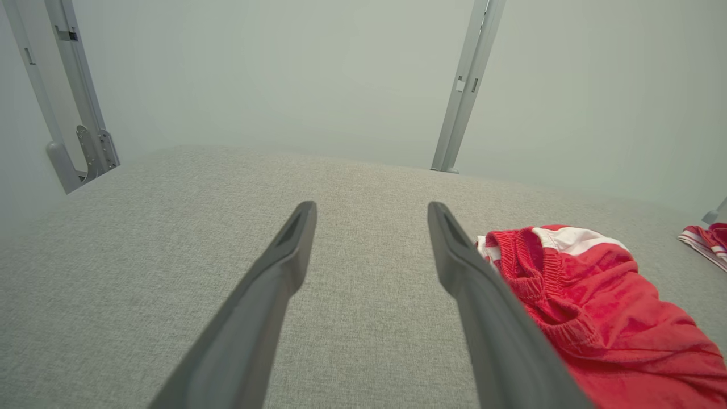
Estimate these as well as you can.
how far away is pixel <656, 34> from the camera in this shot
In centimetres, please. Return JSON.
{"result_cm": 65.1}
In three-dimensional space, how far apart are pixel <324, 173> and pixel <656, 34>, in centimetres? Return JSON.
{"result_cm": 90.9}
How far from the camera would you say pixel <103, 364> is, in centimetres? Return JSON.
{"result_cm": 17.2}
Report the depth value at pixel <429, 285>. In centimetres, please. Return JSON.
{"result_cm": 25.5}
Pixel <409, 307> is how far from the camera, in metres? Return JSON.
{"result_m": 0.234}
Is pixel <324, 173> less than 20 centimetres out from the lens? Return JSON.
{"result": false}
